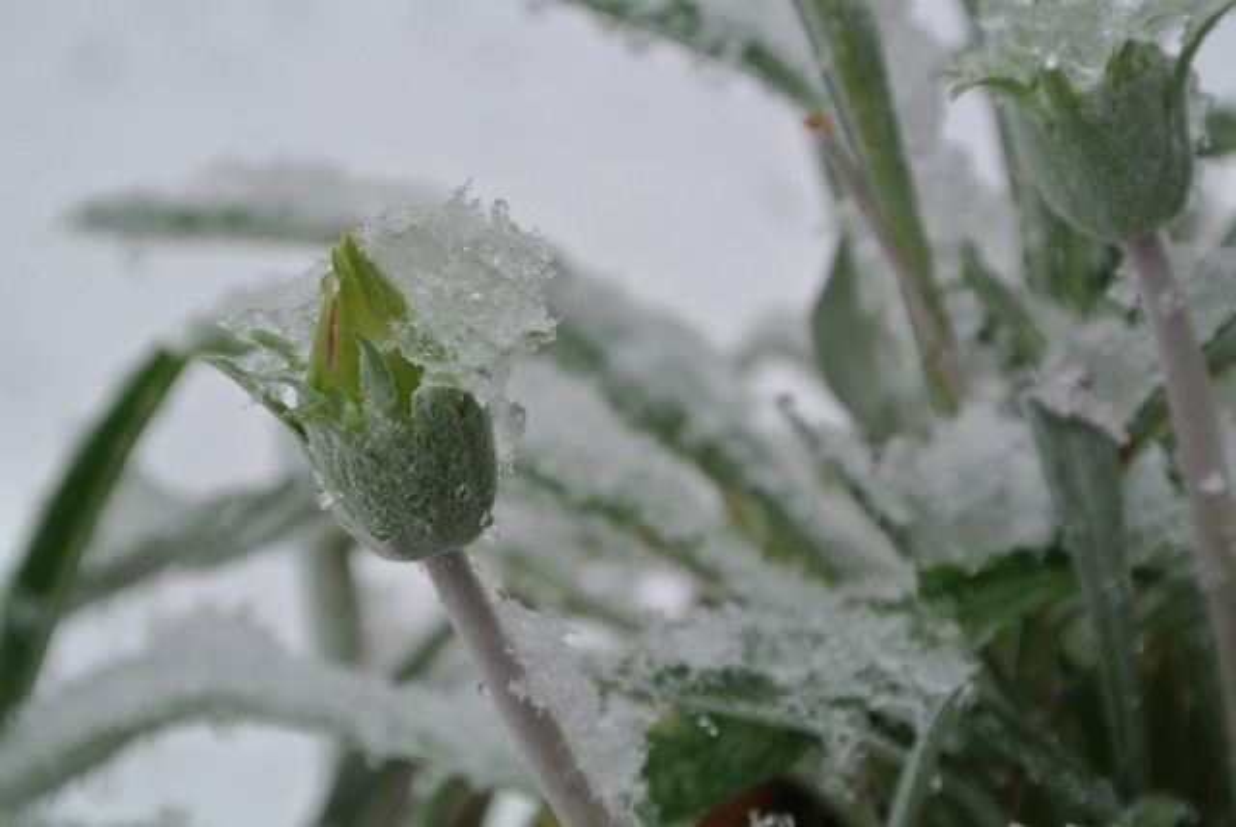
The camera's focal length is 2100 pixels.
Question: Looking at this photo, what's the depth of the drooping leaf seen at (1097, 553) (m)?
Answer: 0.219 m

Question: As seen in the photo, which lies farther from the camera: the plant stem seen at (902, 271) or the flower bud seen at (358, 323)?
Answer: the plant stem

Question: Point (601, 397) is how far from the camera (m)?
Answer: 0.311 m

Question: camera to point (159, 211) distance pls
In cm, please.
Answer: 34.0 cm

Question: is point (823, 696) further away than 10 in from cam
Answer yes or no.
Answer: no

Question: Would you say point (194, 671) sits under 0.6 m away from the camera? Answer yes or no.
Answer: yes

